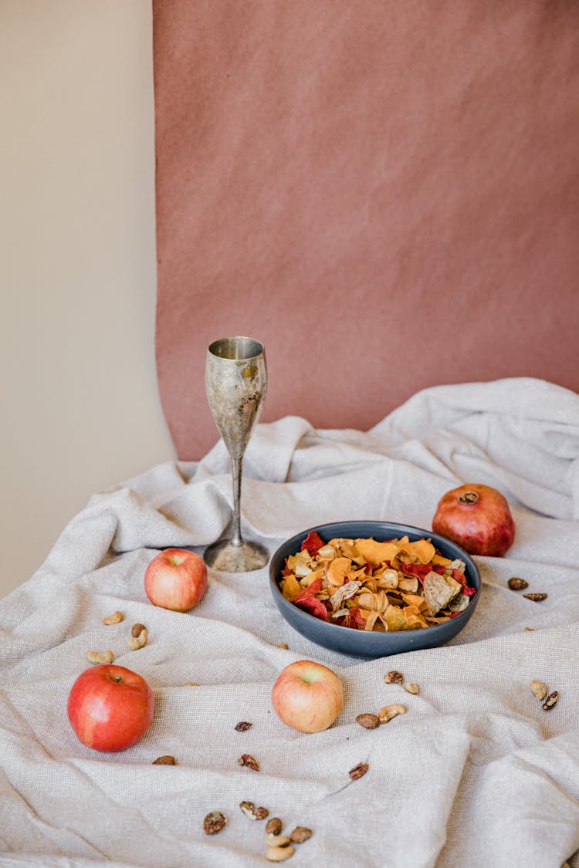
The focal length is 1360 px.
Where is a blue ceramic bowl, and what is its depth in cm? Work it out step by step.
Location: (363, 636)
Opposite edges: (271, 588), (478, 602)
Size in pixels = √((478 − 271)² + (602 − 588)²) = 207 px
Physical size ≈ 17.6 cm
Depth = focal length × physical size ÷ size in pixels = 1360 × 17.6 ÷ 207 = 115.6 cm
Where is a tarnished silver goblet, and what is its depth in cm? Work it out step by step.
Location: (236, 431)
Opposite edges: (236, 338), (236, 572)
Size in pixels = 572 − 338 = 234 px
Physical size ≈ 21.7 cm
Depth = focal length × physical size ÷ size in pixels = 1360 × 21.7 ÷ 234 = 126.1 cm
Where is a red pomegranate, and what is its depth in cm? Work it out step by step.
Location: (475, 520)
Opposite edges: (438, 501), (514, 538)
Size in pixels = √((514 − 438)² + (538 − 501)²) = 85 px
Physical size ≈ 8.1 cm
Depth = focal length × physical size ÷ size in pixels = 1360 × 8.1 ÷ 85 = 129.6 cm
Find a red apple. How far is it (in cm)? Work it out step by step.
Location: (110, 707)
Opposite edges: (103, 750), (117, 666)
Size in pixels = √((117 − 103)² + (750 − 666)²) = 85 px
Physical size ≈ 6.7 cm
Depth = focal length × physical size ÷ size in pixels = 1360 × 6.7 ÷ 85 = 107.2 cm
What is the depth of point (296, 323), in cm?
158.3
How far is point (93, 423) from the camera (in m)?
1.48
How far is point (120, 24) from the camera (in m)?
1.36
